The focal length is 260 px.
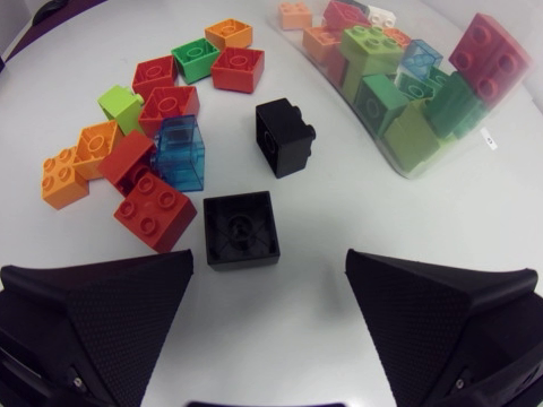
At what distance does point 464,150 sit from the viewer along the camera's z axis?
16.9 centimetres

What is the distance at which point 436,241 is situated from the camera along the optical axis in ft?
0.446

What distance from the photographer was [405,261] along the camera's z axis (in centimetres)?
7.2

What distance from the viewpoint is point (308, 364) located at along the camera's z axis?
108 millimetres

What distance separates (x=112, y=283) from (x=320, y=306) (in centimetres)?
10.0

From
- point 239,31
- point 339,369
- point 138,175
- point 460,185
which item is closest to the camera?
point 339,369

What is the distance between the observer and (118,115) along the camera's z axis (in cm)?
13.1

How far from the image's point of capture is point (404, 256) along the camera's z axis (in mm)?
132

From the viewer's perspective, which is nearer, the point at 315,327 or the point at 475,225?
the point at 315,327

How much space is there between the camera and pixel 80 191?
0.441 ft

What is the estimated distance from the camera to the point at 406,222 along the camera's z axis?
0.141m

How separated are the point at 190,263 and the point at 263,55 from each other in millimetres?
152

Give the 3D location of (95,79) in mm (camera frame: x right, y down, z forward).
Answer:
(-178, -122, 192)

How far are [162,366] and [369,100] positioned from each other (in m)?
0.196

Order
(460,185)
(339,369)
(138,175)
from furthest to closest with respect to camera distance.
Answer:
(460,185) → (138,175) → (339,369)

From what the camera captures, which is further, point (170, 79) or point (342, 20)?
point (170, 79)

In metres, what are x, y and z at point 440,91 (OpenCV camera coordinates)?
(0.079, -0.052, 0.093)

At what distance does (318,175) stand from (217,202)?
66 millimetres

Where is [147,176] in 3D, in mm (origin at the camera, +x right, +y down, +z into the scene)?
(-64, -13, 122)

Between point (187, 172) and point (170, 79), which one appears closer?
point (187, 172)

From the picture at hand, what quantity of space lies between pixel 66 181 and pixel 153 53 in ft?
0.527

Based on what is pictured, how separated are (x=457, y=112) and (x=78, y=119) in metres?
0.269

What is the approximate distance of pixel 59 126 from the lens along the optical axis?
16.7 cm
